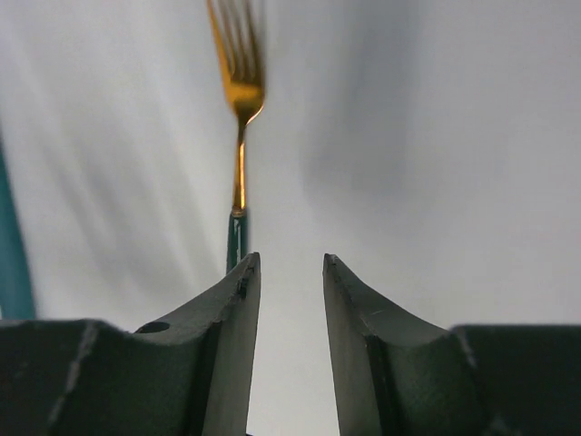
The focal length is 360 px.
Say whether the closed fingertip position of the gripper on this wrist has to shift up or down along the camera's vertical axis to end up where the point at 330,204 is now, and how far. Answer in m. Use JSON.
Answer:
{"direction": "up", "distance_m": 0.025}

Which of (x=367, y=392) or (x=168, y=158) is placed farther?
(x=168, y=158)

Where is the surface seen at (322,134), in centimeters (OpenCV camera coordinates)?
(1.4, -4.3, 17.7)

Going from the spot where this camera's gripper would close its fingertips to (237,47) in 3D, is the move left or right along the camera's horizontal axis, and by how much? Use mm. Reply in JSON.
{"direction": "left", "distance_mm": 27}

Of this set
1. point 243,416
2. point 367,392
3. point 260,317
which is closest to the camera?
point 367,392

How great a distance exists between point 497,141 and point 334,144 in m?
0.072

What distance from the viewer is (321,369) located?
263mm

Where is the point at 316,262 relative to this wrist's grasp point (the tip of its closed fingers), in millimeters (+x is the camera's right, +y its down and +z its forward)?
(14, 9, 68)

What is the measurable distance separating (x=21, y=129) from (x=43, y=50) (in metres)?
0.078

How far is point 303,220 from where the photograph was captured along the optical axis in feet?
0.677

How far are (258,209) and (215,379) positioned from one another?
153 millimetres

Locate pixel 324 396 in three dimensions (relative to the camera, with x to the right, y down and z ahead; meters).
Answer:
(0.023, 0.138, 0.277)

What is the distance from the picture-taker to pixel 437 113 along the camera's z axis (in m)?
0.153

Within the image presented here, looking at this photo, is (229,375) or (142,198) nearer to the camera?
(229,375)

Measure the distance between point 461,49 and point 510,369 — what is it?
0.141 metres

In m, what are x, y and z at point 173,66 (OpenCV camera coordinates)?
(-0.066, -0.084, 0.192)

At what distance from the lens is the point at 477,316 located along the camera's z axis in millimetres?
190

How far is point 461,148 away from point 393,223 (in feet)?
0.164

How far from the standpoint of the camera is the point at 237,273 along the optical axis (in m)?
0.118

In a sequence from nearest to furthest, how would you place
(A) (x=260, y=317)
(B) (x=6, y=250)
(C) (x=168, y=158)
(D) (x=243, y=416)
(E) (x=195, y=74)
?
(D) (x=243, y=416)
(E) (x=195, y=74)
(C) (x=168, y=158)
(A) (x=260, y=317)
(B) (x=6, y=250)

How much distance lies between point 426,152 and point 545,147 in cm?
4.6

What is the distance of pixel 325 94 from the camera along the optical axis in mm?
167

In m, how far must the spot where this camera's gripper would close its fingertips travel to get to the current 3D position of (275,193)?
0.065

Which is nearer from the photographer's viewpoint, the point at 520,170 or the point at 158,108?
the point at 520,170

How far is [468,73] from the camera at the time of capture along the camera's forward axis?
0.141 m

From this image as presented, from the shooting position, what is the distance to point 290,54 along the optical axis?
0.165 meters

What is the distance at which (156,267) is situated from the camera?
0.931ft
